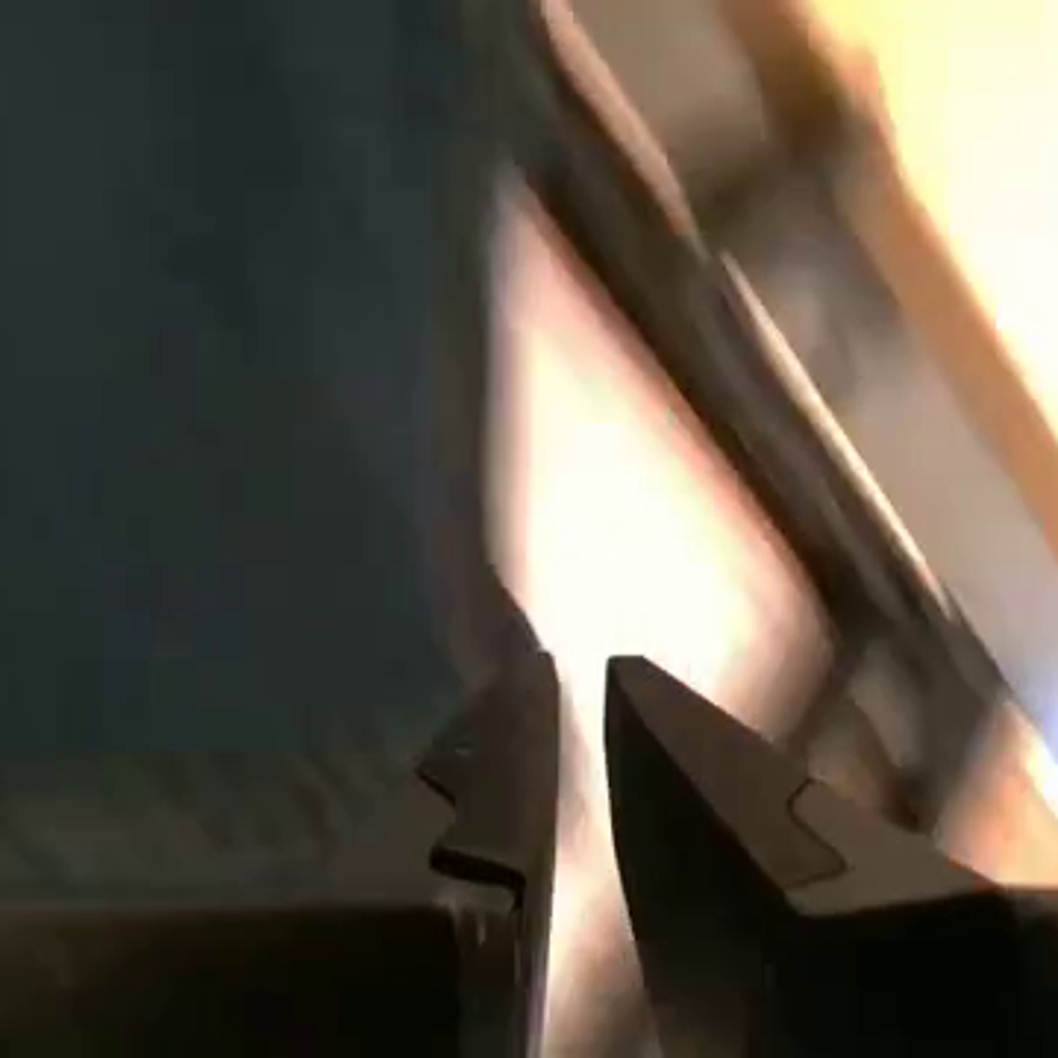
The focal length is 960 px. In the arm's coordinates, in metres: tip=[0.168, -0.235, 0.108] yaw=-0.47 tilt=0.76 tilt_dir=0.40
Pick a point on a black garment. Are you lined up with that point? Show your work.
Black garment: pixel (24, 612)
Where the gripper would land if it went straight down: (263, 708)
Gap right in the picture ≈ -0.048 m
Gap up in the picture ≈ 0.016 m
Picture right, in the arm's axes = (cos(yaw), sin(yaw)) = (cos(-0.47), sin(-0.47)) = (0.892, -0.453)
Picture up, in the arm's axes = (-sin(yaw), cos(yaw)) = (0.453, 0.892)
Move = gap right × picture right + gap up × picture up = -0.048 × (0.892, -0.453) + 0.016 × (0.453, 0.892) = (-0.036, 0.036) m
Goal = tip + move = (0.168, -0.235) + (-0.036, 0.036) = (0.132, -0.199) m
Length of the move = √((-0.036)² + 0.036²) = 0.051 m
Lined up (within 0.02 m)? 0.051 ≥ 0.02, so no
